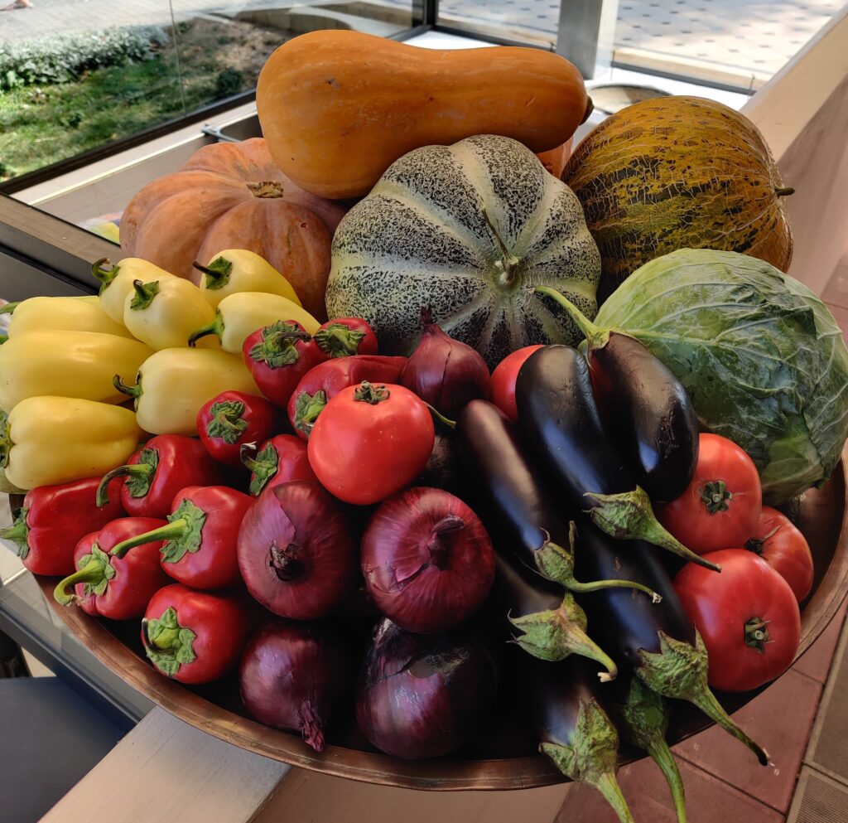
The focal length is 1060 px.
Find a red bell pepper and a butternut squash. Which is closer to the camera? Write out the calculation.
Red bell pepper: at (200, 537), depth ≈ 67.7 cm
Butternut squash: at (403, 104), depth ≈ 95.5 cm
Comparison: 67.7 < 95.5
Answer: red bell pepper
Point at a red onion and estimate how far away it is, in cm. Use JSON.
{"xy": [426, 559], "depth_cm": 61.0}
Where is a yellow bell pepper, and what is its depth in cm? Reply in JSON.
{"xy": [183, 386], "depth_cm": 76.7}
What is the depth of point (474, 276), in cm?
85.8
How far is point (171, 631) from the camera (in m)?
0.664
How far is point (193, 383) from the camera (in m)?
0.771
